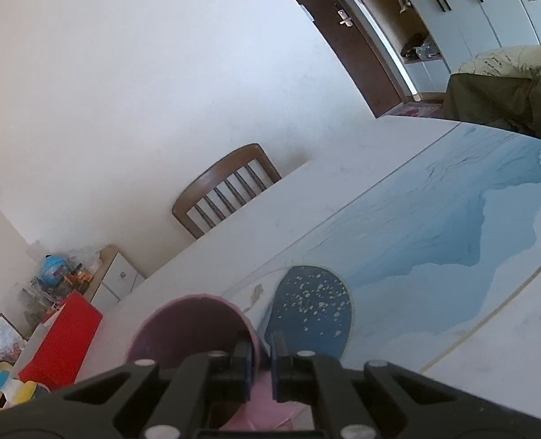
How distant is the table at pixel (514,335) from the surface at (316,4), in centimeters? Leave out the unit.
322.0
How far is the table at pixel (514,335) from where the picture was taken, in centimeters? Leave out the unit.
16.8
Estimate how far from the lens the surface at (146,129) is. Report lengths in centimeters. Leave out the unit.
126.1
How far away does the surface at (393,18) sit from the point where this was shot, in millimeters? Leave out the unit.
2524
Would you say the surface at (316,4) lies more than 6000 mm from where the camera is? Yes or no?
no
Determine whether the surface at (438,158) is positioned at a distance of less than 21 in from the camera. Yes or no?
yes
